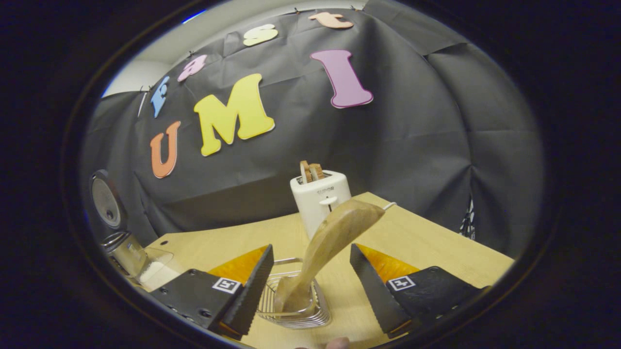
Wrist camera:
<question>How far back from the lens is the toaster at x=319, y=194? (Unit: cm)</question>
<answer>33.7 cm</answer>
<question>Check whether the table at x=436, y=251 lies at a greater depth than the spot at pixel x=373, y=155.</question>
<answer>no</answer>
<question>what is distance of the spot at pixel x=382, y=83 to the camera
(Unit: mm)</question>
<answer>429 mm</answer>
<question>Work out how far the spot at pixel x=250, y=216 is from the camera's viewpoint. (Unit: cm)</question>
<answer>62.0 cm</answer>
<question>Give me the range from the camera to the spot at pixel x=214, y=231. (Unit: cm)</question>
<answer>59.8 cm</answer>
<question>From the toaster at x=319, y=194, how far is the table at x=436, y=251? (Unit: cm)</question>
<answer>27.6 cm</answer>
